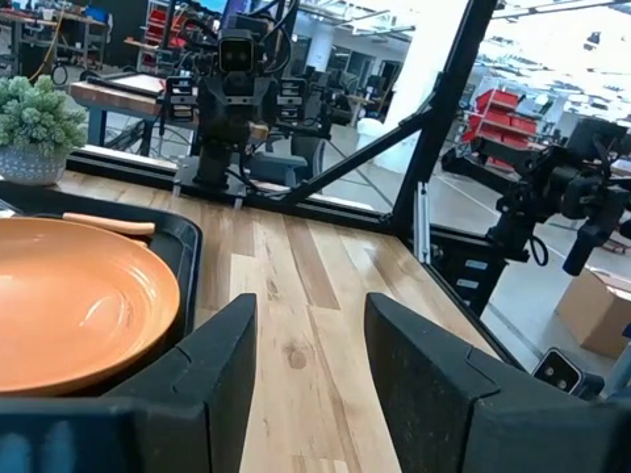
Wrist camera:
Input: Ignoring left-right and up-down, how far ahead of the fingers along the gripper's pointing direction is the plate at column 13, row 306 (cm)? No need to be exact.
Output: About 22 centimetres along the axis.
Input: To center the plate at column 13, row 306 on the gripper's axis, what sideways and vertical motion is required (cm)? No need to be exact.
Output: Move the gripper 24 centimetres to the left and 12 centimetres down.
